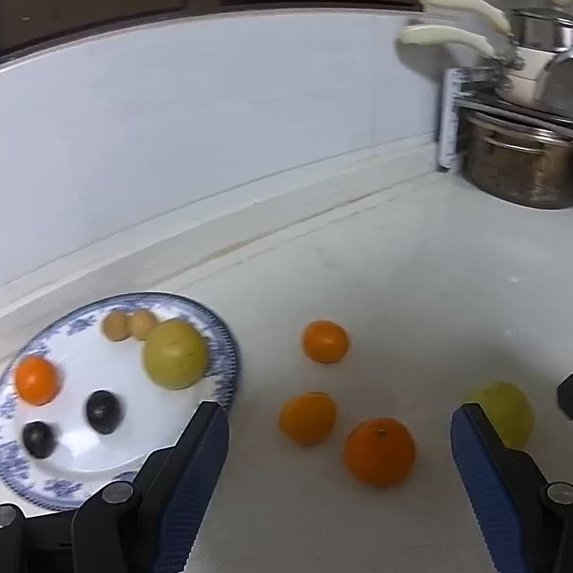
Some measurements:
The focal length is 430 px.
The estimated width of the large orange at <380, 451> is 40 mm.
In terms of distance to the camera, between the yellow-green fruit at <177, 354> and the large orange at <380, 451> the larger belongs to the yellow-green fruit.
